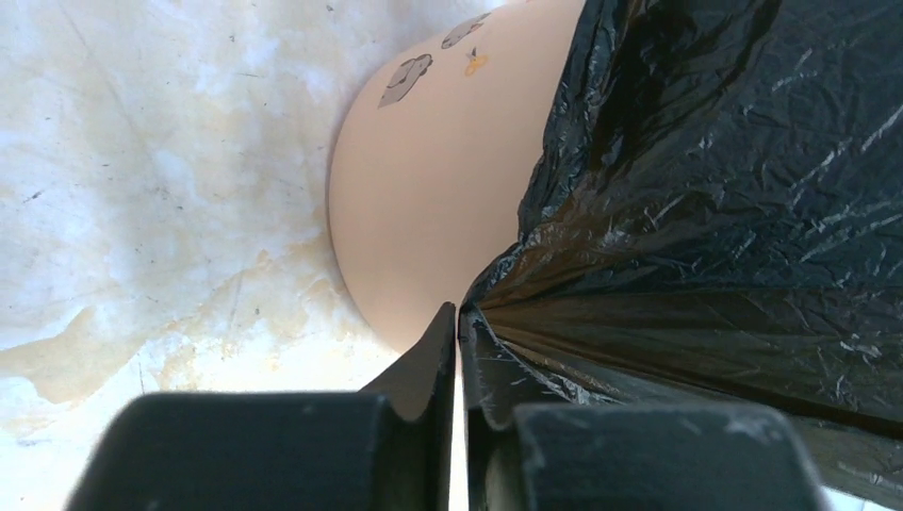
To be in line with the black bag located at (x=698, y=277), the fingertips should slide 0.063 m right.
